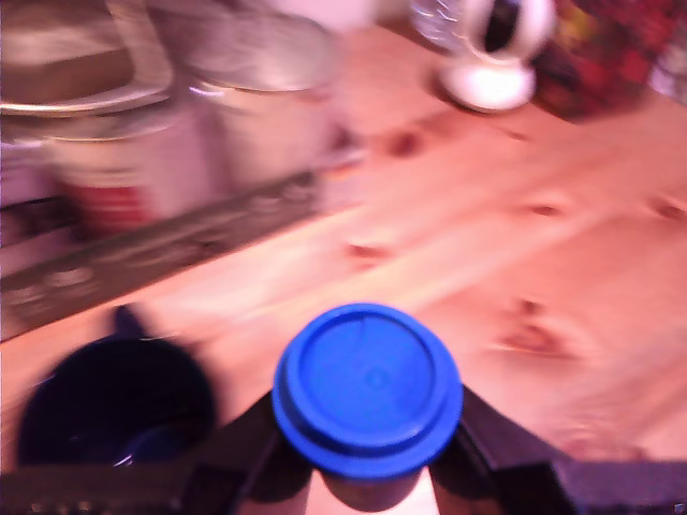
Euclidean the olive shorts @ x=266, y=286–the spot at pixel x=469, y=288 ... Olive shorts not found.
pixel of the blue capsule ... x=367, y=388
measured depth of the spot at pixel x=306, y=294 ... 344 mm.
